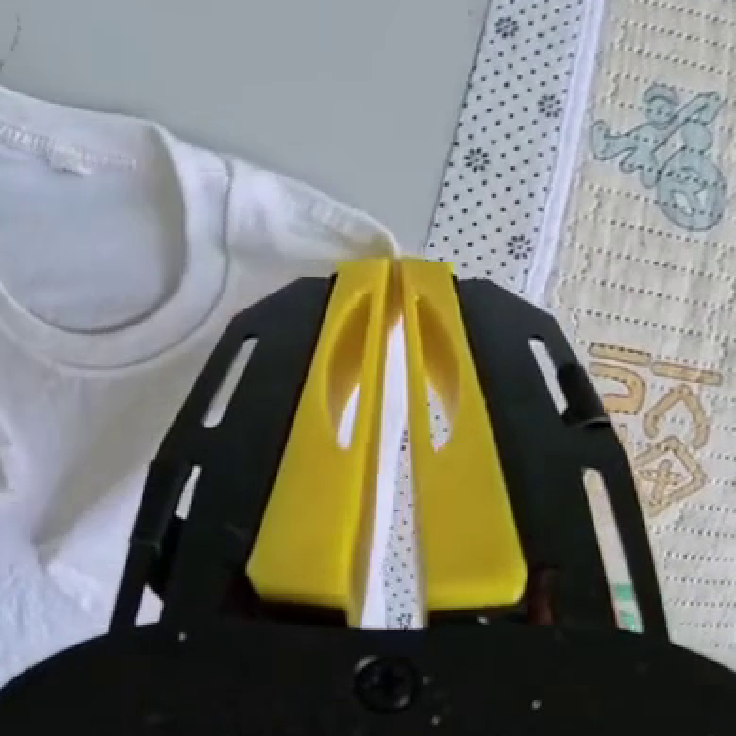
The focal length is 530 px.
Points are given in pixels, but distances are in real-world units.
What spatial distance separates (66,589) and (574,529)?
0.346 m

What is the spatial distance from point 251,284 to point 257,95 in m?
0.092

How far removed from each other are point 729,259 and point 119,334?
31.0cm

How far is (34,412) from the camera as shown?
0.280 metres

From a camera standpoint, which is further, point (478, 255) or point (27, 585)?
point (27, 585)

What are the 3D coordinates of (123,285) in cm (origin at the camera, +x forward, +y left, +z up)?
(25.7, 12.7, 3.9)

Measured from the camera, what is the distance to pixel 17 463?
0.290 m

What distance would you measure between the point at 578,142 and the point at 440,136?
6.7cm

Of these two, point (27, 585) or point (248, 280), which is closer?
point (248, 280)

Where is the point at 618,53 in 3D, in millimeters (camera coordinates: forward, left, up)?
(210, -122, 149)

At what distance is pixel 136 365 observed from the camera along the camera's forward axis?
26.3 cm

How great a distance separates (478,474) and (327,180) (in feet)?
0.633

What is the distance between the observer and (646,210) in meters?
0.223

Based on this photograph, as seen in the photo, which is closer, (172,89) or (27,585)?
(172,89)

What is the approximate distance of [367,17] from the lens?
8.57 inches

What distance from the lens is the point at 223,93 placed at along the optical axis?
9.19 inches

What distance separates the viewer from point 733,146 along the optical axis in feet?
0.679

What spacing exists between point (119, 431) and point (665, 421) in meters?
0.281

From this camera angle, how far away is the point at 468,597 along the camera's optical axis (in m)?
0.063

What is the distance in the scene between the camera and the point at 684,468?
0.790 feet

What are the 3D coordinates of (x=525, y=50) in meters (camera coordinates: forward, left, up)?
(0.212, -0.073, 0.147)
